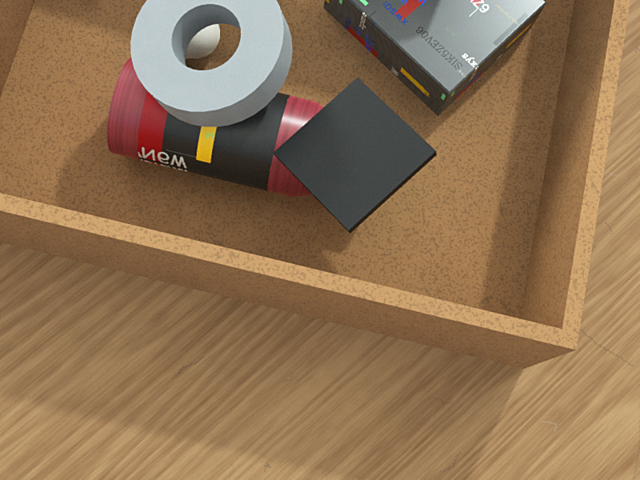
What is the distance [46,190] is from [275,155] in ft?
0.409

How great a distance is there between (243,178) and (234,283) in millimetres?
54

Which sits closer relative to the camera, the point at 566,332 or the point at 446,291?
the point at 566,332

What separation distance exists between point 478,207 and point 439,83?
6.8cm

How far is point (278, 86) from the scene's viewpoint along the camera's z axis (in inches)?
15.36

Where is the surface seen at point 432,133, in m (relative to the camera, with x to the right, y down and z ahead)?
(0.060, -0.057, 0.460)

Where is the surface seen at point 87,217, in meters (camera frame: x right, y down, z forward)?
(-0.097, -0.010, 0.363)

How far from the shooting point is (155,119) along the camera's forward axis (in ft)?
1.323

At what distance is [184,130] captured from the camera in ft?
1.325

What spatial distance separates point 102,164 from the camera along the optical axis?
1.455 feet

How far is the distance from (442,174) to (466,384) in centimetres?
10.9

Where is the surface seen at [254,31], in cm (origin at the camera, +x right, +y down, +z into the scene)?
(-2.9, -9.2, 38.1)

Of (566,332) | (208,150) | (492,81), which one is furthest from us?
(492,81)

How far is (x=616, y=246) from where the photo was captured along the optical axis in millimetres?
454

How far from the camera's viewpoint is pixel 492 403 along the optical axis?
16.91 inches

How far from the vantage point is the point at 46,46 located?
0.458 m

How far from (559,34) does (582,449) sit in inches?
8.80

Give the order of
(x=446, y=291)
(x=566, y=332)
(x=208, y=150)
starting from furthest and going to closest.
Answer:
(x=446, y=291), (x=208, y=150), (x=566, y=332)

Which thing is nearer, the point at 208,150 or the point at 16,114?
the point at 208,150

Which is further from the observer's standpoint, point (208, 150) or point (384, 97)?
point (384, 97)

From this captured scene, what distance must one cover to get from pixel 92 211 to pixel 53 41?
9.7 centimetres

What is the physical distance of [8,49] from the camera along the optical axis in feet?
1.457

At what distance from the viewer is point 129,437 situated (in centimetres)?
41.4
